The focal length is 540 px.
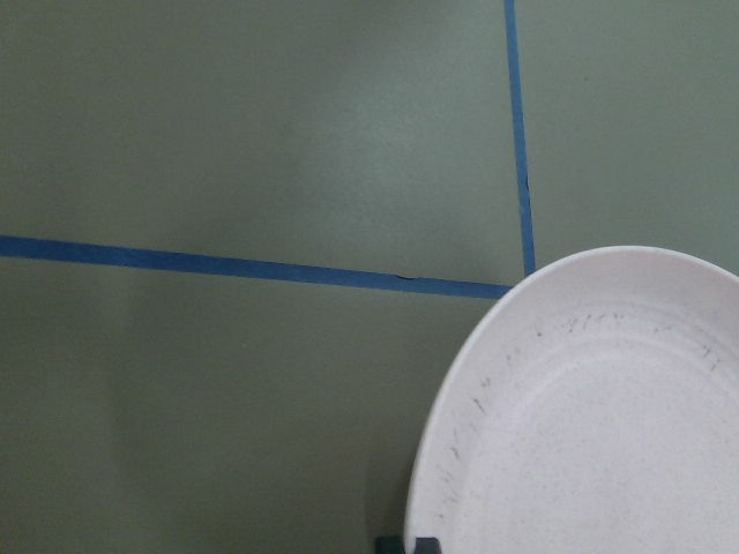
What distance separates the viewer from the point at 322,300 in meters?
0.310

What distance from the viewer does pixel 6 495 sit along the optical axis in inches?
9.22

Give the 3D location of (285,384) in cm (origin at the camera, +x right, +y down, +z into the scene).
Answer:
(-4.6, 5.7, 29.1)

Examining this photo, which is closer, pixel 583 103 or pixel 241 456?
pixel 241 456

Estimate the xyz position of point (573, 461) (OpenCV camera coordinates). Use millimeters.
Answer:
(84, 75, 223)

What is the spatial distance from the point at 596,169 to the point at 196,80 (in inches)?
11.78

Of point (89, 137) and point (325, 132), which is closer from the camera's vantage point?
point (89, 137)

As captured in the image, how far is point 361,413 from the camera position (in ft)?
0.998

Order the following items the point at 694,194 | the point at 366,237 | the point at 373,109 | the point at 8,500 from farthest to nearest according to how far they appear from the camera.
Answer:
the point at 694,194, the point at 373,109, the point at 366,237, the point at 8,500

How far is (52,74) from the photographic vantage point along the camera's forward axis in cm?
27.9

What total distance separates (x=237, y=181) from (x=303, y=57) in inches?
3.85

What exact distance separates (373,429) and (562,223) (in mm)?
208

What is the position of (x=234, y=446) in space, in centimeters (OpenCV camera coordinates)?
(-6.9, 8.5, 27.5)

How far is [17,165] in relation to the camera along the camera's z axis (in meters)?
0.264

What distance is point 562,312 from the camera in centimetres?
22.2

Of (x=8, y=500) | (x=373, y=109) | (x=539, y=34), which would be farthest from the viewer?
(x=539, y=34)

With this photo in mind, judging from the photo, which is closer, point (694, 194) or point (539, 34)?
point (539, 34)

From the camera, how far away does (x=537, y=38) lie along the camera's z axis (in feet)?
1.399

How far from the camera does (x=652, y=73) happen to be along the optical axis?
1.558ft

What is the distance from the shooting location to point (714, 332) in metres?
0.247

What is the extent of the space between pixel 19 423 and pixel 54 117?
15.2 cm

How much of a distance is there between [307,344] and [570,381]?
0.140 metres

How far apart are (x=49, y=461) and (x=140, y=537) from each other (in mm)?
55
